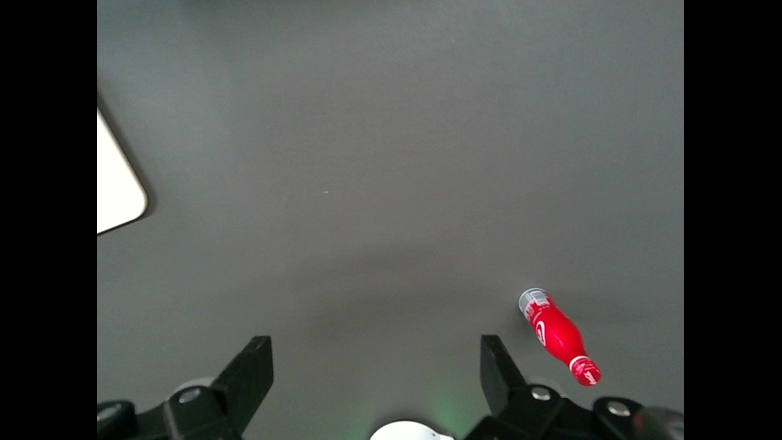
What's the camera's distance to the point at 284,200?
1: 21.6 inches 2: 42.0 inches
1
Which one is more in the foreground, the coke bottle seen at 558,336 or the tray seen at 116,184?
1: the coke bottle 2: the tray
1
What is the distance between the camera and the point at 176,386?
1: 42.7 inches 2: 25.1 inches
2
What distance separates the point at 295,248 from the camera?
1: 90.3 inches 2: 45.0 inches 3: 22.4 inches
3
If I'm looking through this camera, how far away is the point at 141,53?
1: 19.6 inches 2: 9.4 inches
1
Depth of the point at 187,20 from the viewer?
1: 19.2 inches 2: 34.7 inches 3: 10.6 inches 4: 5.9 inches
1
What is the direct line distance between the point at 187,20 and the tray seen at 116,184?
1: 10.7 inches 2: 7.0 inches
1
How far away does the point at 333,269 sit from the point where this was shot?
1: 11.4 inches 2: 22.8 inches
2
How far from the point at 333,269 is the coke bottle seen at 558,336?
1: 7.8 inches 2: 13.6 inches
2
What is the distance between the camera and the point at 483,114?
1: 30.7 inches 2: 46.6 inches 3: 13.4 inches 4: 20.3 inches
4
